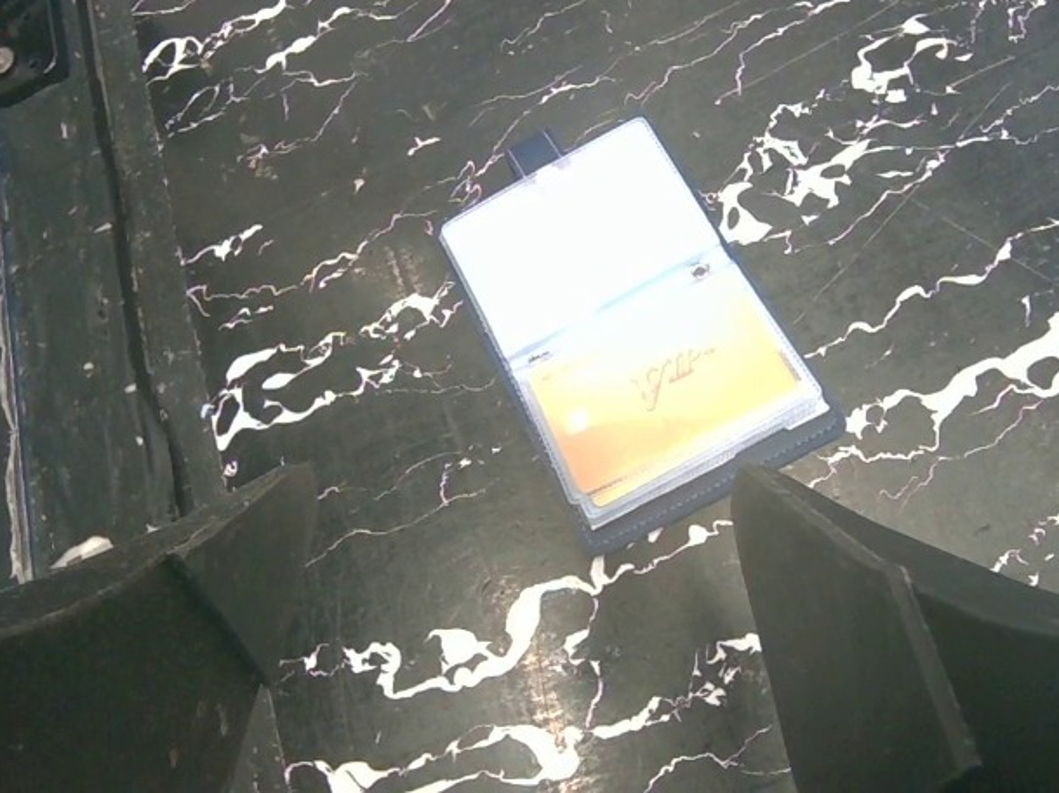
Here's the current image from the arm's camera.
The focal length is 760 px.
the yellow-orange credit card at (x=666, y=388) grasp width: 6.2 cm
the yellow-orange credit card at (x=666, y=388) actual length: 8.9 cm
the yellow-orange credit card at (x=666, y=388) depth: 27.5 cm
